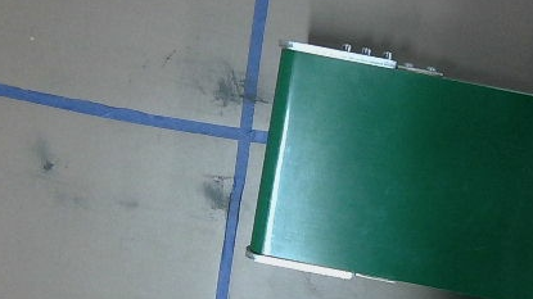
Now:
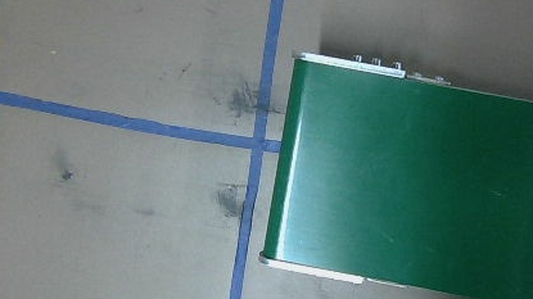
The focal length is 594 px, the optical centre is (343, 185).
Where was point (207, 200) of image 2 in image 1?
[193, 192]
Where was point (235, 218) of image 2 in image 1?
[222, 211]
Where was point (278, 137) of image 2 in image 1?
[265, 128]
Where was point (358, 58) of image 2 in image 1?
[348, 47]
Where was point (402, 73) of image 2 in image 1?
[393, 64]
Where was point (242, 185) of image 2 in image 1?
[228, 177]
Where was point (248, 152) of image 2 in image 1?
[235, 142]
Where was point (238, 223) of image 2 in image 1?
[225, 216]
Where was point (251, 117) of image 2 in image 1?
[237, 107]
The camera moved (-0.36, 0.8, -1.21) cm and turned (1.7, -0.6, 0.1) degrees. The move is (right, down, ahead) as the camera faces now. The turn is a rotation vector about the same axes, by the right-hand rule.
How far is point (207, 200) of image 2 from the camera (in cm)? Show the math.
In image 1: (193, 192)
Lens distortion: small
Corrected for the turn = (193, 192) rotated by (-1.7, 0.6, -0.1) degrees = (200, 210)
Parallax in y = 210 - 200 = 10 px
Pixels from centre = 210 - 185 = 25 px
Depth = (focal length × move down - pixels from centre × move ahead) / parallax = (594 × 0.8 - 25 × (-1.21)) / 10 = (475.2 - (-30.25)) / 10 = 505.45 / 10 = 50.5 cm
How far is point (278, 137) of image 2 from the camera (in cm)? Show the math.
In image 1: (265, 128)
Lens distortion: small
Corrected for the turn = (265, 128) rotated by (-1.7, 0.6, -0.1) degrees = (271, 146)
Parallax in y = 146 - 137 = 9 px, too small to triangulate
Depth ≈ 50.1 cm
